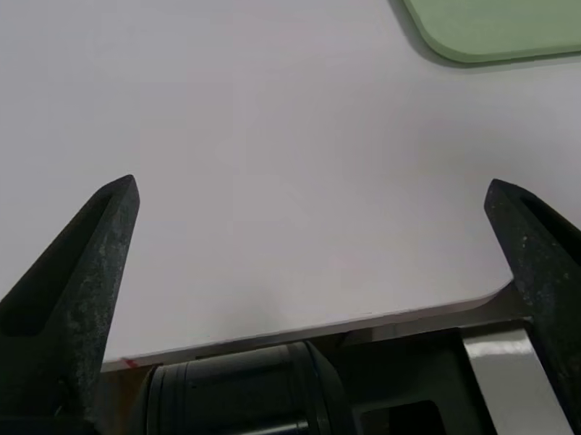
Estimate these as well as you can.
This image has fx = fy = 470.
depth from camera for pixel (401,261)
a: 21 inches
b: 5 inches
c: 10 inches
Answer: c: 10 inches
Determine the distance from pixel (299,135) to pixel (401,261).
a: 4 inches
b: 3 inches
Answer: a: 4 inches
Which sits further from the lens, pixel (191,328) or pixel (51,188)?
a: pixel (191,328)
b: pixel (51,188)
Answer: b: pixel (51,188)
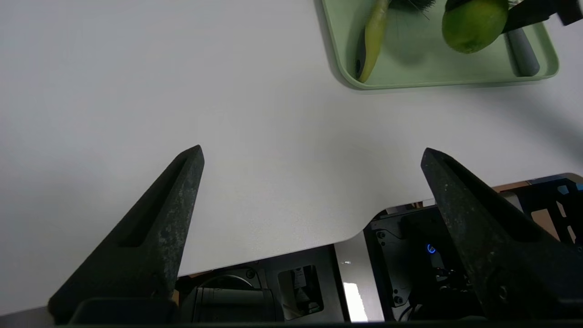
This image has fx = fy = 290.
depth from camera for pixel (329,139)
a: 5 inches
b: 13 inches
c: 8 inches
d: 21 inches
Answer: b: 13 inches
Determine the distance from pixel (468,192) to pixel (226,231).
a: 19 inches
b: 9 inches
Answer: b: 9 inches
Which sits further from the lens, pixel (556,281) or pixel (113,50)?
a: pixel (113,50)
b: pixel (556,281)
Answer: a: pixel (113,50)
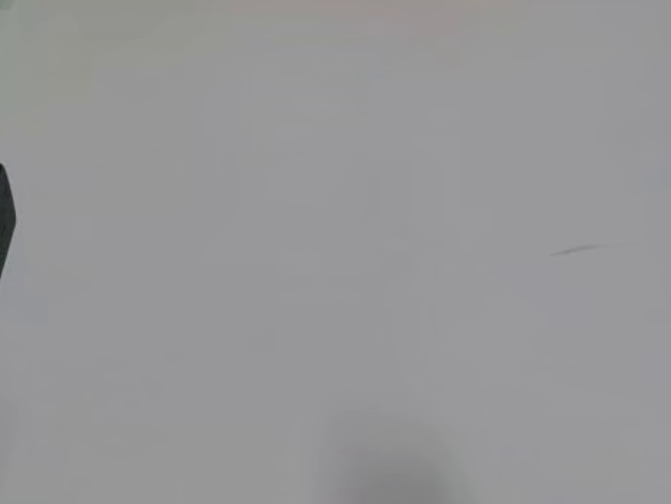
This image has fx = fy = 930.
depth from camera for pixel (634,370)
a: 10 inches
b: 5 inches
c: 18 inches
d: 3 inches
Answer: a: 10 inches
Determine the distance from pixel (445,254) to pixel (634,370).
a: 2 inches
b: 1 inch
Answer: a: 2 inches
Which sits further from the lens, pixel (481,162) or pixel (99,427)?
a: pixel (99,427)
b: pixel (481,162)
Answer: b: pixel (481,162)
